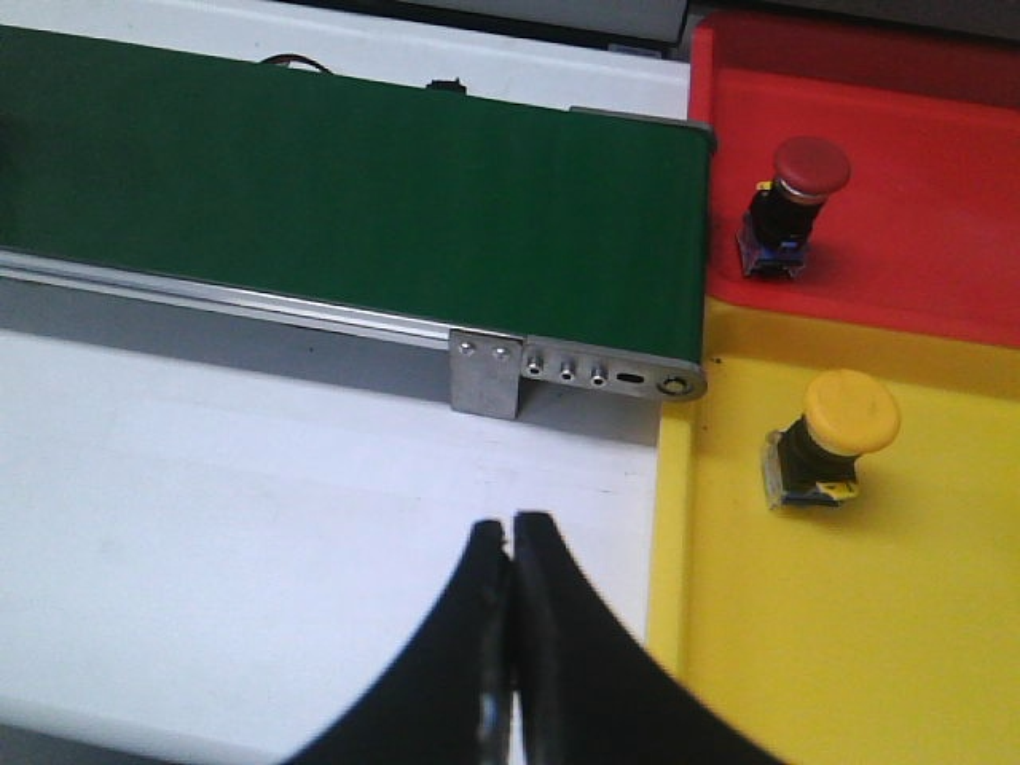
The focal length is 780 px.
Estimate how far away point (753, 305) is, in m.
0.402
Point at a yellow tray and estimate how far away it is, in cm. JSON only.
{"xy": [848, 633], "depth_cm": 34.4}
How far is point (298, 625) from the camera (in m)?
0.339
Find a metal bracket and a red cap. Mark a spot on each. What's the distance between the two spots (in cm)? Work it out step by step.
Metal bracket: at (483, 359), depth ≈ 35.5 cm
Red cap: at (813, 166), depth ≈ 39.1 cm
Gap in the image plane ≈ 18.8 cm
Depth gap = 39.1 − 35.5 = 3.6 cm
Total distance = √(gap in the image plane² + depth gap²) = √(18.8² + 3.6²) = 19.1 cm
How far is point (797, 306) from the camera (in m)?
0.402
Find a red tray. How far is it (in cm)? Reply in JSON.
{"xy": [915, 246], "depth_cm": 46.9}
